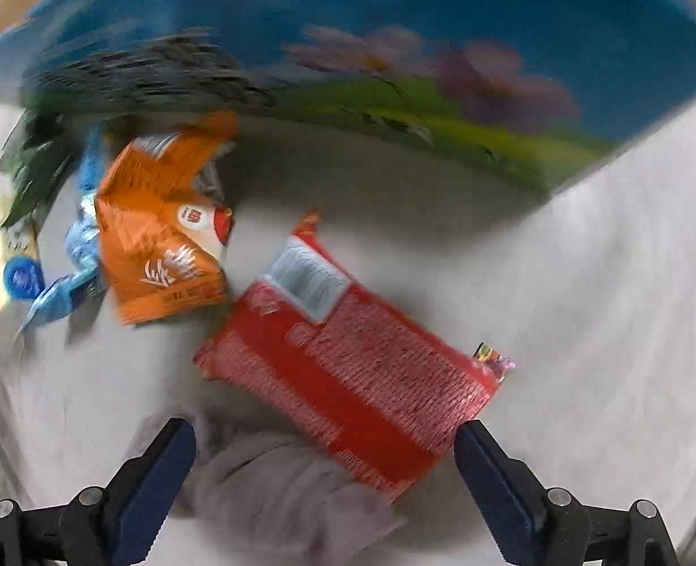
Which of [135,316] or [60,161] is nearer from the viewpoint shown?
[135,316]

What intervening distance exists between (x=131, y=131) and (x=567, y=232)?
221 millimetres

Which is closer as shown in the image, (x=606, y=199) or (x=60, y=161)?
(x=606, y=199)

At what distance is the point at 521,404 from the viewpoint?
12.1 cm

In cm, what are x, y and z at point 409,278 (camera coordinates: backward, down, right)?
(-13.1, -0.2, 2.3)

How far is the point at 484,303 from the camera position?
12.6 cm

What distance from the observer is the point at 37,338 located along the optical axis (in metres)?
0.16

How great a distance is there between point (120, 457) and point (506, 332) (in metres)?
0.20

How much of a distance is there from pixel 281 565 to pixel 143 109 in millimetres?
249

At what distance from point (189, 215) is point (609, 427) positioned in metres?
0.20

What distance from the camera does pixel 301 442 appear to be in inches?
4.89

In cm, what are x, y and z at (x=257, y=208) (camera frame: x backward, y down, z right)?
(-14.2, -3.2, -3.8)

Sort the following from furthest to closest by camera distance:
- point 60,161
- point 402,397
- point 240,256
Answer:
point 60,161 → point 240,256 → point 402,397

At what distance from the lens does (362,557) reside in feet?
0.41

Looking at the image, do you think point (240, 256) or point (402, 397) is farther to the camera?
point (240, 256)

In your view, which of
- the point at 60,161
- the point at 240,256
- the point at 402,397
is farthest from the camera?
the point at 60,161

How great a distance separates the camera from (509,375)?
0.402ft

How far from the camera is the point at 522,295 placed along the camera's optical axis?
0.12 metres

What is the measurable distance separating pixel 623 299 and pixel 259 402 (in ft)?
0.54

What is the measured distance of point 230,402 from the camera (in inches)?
5.41

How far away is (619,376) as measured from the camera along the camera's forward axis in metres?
0.11

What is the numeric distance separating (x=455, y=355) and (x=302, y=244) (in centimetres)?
7.1

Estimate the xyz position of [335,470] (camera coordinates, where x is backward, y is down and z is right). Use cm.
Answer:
(-11.6, 6.9, -0.4)
